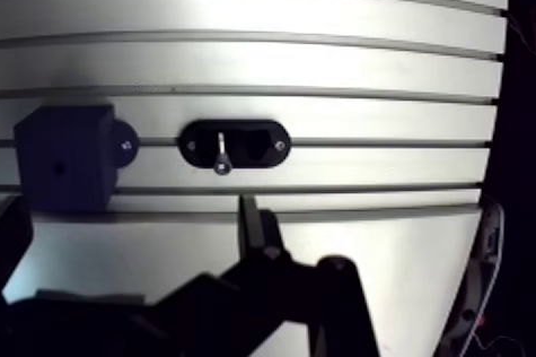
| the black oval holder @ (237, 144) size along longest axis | 10.6 cm |
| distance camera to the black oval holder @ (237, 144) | 37.8 cm |
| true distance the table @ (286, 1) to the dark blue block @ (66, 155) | 23.2 cm |
